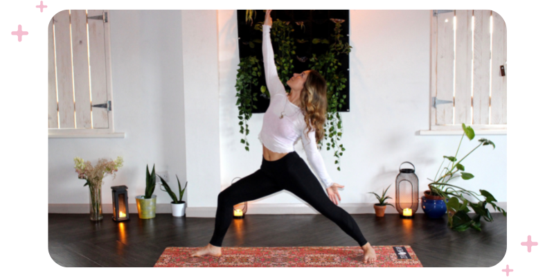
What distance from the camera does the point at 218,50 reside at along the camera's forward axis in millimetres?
3857

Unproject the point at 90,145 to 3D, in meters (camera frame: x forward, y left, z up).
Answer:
(4.03, 1.91, -0.07)

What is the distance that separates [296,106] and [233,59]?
5.51 feet

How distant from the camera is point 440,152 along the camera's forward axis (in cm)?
391

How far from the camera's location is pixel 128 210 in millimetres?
3764

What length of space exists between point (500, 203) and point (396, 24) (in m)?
2.06

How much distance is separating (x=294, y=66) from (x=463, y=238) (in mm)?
2098

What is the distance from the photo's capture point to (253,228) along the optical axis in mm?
3449

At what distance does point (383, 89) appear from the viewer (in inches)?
152

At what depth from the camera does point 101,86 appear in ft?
13.0

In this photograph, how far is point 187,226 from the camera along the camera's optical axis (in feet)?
11.6

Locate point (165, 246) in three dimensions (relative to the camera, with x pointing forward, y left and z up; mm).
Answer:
(2994, 852, -820)

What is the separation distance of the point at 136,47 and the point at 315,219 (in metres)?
2.45

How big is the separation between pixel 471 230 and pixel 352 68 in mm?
1799

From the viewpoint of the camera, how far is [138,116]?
3996 mm

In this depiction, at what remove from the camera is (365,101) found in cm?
389

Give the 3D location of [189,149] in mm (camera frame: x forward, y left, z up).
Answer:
(3846, 857, -105)

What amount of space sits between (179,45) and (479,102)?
3.02m
